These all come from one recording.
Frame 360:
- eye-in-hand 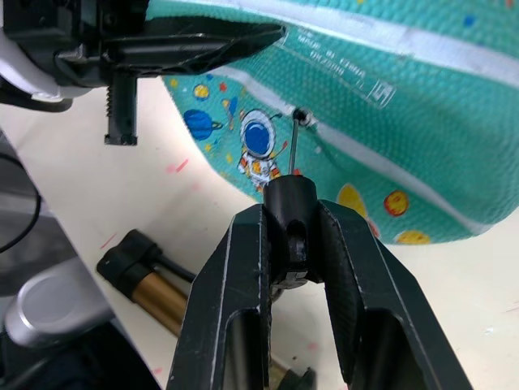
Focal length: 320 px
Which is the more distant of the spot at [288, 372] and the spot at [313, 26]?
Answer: The spot at [288, 372]
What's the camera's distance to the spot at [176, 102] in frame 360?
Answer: 0.171 meters
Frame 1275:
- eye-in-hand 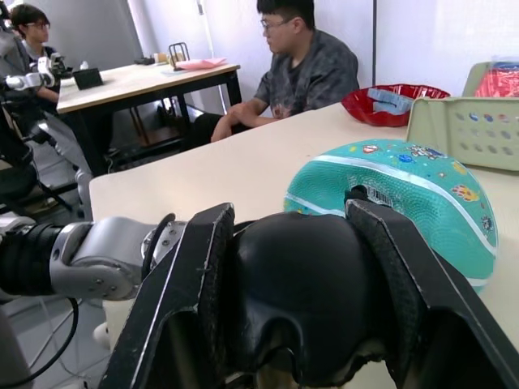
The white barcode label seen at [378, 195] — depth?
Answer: 0.256 meters
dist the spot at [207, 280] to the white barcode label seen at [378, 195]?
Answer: 0.220 meters
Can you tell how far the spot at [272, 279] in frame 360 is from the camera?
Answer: 0.091 meters
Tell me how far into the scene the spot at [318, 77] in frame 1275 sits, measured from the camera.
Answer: 1.109 meters
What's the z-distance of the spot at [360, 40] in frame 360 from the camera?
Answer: 0.091 meters
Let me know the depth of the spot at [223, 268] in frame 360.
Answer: 0.069 meters
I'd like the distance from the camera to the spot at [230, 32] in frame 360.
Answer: 0.116 meters
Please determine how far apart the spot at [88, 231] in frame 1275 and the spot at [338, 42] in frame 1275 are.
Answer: 1.100 meters
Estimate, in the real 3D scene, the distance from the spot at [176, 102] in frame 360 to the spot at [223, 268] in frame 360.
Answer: 0.126 meters
